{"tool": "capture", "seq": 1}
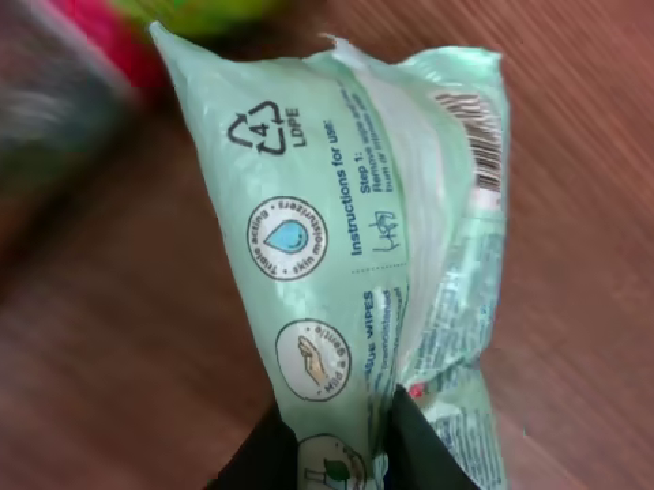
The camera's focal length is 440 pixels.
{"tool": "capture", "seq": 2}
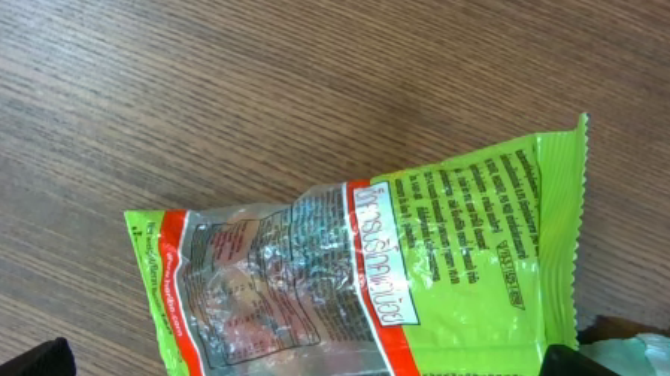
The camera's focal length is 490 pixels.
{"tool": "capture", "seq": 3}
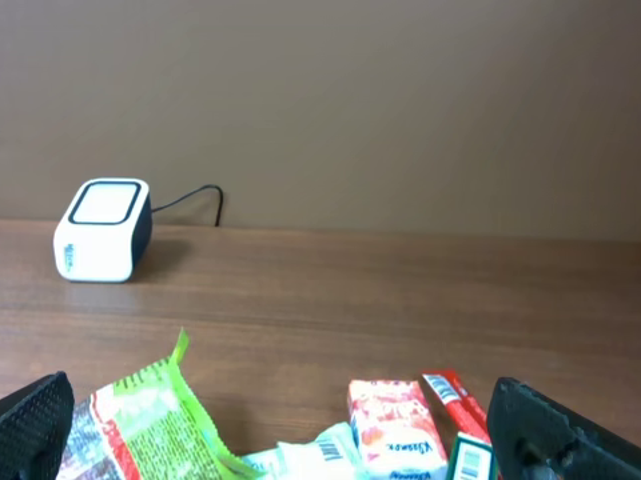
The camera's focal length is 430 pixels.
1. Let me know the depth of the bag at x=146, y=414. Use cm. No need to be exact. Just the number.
24
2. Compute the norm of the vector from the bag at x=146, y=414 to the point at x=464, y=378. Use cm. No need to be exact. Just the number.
26
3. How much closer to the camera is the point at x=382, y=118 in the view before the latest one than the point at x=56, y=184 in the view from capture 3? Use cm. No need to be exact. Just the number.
40
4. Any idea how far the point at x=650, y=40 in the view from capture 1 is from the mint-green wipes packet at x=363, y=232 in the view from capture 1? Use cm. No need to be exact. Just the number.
13
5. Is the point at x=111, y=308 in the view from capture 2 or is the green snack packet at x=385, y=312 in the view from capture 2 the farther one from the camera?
point at x=111, y=308 in the view from capture 2
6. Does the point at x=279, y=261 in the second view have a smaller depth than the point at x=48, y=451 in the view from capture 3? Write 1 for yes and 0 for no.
0
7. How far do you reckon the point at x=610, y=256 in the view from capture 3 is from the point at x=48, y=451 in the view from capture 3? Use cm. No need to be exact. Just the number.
68
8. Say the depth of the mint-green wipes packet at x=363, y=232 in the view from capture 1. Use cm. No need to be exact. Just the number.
8
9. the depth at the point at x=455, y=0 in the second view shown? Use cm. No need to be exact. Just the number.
21
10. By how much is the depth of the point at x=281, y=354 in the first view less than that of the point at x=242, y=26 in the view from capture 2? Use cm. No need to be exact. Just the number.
13
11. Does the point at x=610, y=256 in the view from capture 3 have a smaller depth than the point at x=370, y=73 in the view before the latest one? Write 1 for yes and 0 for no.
0
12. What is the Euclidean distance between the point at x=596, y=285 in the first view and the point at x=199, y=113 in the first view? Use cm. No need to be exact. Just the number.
13
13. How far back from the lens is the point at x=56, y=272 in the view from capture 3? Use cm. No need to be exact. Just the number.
48
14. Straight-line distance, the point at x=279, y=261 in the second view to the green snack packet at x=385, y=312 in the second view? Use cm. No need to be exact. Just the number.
4
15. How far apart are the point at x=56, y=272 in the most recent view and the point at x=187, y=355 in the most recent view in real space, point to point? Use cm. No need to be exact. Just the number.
23
